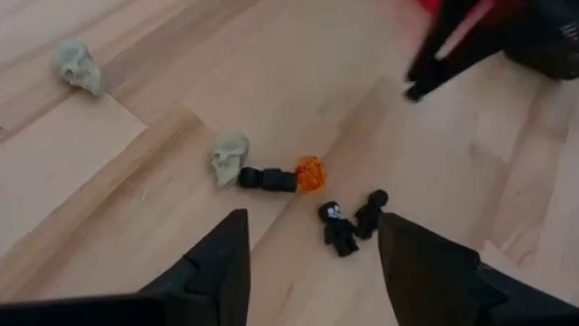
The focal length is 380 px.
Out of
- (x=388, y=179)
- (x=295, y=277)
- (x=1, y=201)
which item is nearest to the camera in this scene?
(x=1, y=201)

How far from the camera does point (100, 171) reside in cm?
20.9

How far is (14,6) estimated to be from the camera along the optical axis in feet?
0.74

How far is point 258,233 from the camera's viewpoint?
0.745 feet

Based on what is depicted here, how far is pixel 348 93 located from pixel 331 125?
0.04 meters

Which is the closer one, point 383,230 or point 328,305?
point 383,230

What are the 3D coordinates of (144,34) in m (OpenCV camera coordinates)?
(-0.094, -0.083, 0.247)

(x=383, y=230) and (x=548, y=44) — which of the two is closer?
(x=383, y=230)

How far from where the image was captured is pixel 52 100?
213 mm

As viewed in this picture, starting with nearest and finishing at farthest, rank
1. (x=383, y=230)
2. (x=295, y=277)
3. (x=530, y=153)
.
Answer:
(x=383, y=230)
(x=295, y=277)
(x=530, y=153)

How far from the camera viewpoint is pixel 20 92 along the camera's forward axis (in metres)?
0.21

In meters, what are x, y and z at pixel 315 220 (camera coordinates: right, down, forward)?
(0.017, 0.037, 0.244)

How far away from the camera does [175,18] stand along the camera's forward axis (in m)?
0.26

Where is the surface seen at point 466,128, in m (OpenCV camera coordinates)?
(0.153, -0.029, 0.324)

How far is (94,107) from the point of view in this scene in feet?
0.72

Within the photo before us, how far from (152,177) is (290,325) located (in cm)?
11.5

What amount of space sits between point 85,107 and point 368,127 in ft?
0.62

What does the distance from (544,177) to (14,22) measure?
417mm

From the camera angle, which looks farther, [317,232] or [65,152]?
[317,232]

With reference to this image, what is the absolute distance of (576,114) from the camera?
392 mm

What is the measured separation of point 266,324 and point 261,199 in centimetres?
7.2

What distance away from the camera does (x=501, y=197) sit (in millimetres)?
310

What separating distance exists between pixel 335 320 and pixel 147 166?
0.466ft
